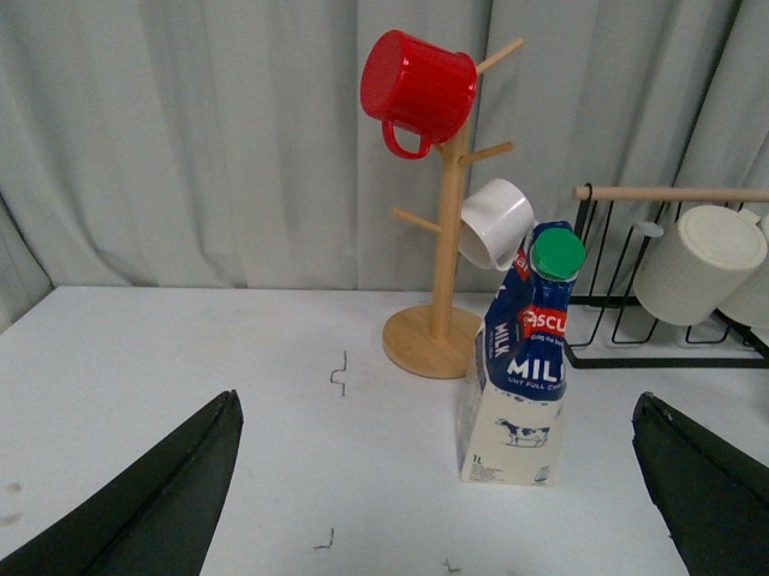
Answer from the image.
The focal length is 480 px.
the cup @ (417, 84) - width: 3.5in
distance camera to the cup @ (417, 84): 13.9in
